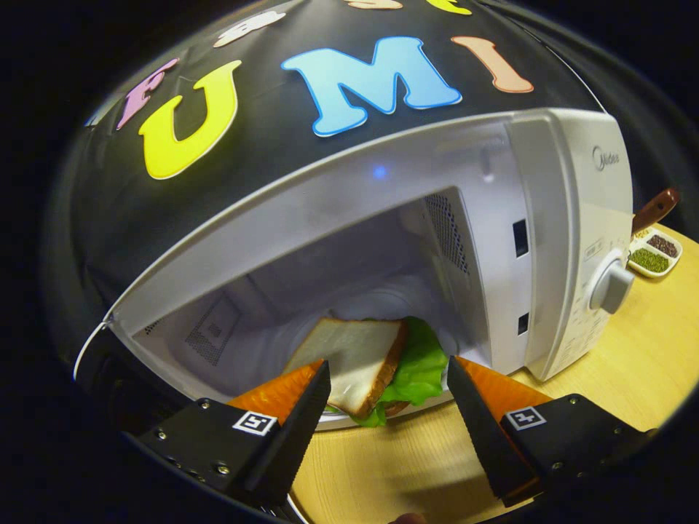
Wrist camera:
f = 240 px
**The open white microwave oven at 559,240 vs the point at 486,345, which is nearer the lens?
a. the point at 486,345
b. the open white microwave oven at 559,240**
b. the open white microwave oven at 559,240

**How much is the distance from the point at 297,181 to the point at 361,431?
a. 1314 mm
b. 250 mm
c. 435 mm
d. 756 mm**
b. 250 mm

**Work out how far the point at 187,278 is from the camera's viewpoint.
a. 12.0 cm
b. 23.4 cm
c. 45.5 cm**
a. 12.0 cm

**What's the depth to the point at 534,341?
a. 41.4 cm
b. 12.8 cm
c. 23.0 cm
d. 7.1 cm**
b. 12.8 cm

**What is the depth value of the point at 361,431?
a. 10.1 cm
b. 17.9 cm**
b. 17.9 cm

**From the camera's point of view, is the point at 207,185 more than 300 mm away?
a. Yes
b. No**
a. Yes

